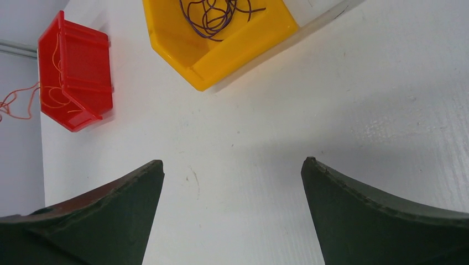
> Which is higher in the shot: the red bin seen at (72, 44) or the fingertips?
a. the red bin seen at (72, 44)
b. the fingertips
a
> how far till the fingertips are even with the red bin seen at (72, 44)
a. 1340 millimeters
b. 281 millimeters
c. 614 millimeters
b
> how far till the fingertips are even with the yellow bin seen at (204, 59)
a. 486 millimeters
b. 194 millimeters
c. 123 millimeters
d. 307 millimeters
c
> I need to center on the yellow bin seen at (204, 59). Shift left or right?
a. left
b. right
a
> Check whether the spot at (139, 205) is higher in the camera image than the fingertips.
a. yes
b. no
b
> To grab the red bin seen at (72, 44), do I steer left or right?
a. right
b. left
b
